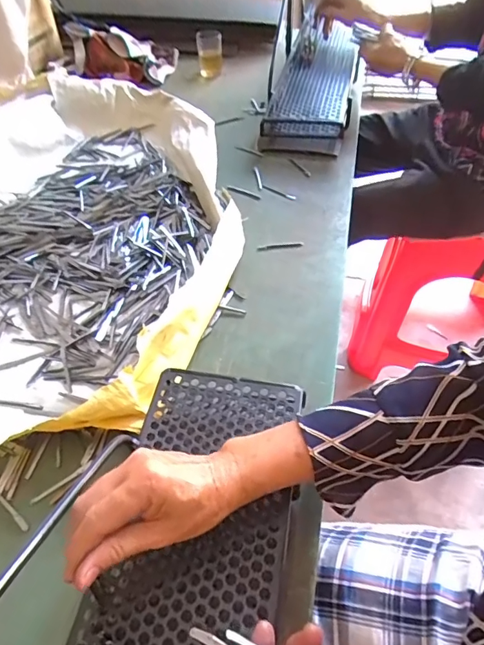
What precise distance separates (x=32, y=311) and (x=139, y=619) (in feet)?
1.416

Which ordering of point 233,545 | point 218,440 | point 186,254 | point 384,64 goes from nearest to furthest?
point 233,545, point 218,440, point 186,254, point 384,64

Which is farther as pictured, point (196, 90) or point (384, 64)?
point (196, 90)

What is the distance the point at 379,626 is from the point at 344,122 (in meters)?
0.771

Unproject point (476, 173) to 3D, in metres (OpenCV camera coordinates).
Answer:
(0.408, -0.259, 0.782)

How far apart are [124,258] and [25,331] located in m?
0.168

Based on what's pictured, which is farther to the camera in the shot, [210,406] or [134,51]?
[134,51]

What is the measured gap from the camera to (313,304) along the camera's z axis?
0.606 meters

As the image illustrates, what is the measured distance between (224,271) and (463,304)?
42.60 inches

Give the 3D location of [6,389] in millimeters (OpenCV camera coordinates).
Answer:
(-275, 79, 524)

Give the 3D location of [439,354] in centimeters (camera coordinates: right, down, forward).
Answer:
(47.7, 7.7, 108.2)

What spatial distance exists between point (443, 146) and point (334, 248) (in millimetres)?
379

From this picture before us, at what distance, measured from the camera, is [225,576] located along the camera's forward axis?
0.335m

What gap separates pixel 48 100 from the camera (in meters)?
0.887

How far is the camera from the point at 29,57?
1066 mm

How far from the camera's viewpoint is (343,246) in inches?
26.76

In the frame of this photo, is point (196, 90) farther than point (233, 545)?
Yes

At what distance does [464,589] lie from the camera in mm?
397

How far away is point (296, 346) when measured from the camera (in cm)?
55.9

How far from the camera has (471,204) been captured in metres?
0.798

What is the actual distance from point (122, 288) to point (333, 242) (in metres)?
0.320

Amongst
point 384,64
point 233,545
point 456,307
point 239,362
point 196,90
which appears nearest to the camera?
point 233,545

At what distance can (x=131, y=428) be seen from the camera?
1.468 feet
